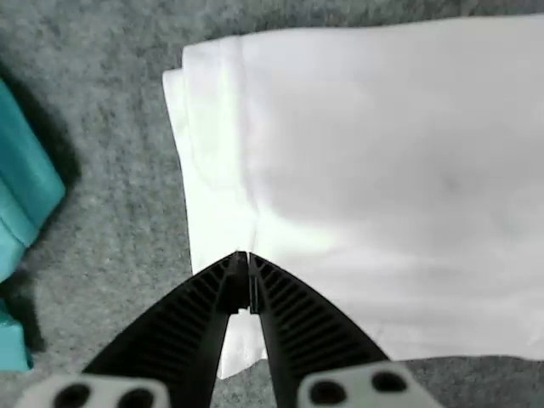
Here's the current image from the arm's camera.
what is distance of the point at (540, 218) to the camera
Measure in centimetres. approximately 16.6cm
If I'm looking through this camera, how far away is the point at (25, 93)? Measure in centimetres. approximately 14.8cm
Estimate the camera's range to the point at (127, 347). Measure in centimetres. approximately 8.6cm
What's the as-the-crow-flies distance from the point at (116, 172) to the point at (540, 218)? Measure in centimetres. approximately 18.0cm
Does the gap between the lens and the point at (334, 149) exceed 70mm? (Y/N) Y
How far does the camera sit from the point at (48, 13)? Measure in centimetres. approximately 13.7cm
